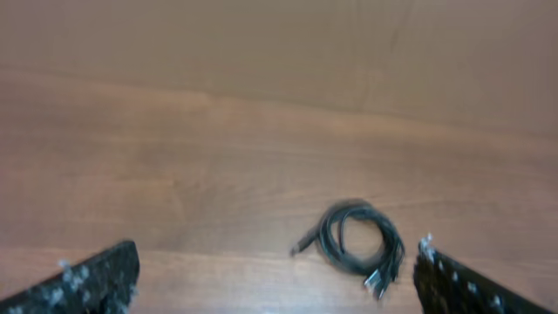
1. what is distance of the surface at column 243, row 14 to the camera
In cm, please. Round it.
53 cm.
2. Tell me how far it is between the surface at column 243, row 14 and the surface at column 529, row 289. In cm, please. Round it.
68 cm.
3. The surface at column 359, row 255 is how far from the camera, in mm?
447 mm.
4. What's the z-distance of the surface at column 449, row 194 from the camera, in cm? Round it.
58 cm.
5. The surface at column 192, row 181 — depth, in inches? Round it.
19 in.
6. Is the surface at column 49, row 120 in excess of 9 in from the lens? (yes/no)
Yes.
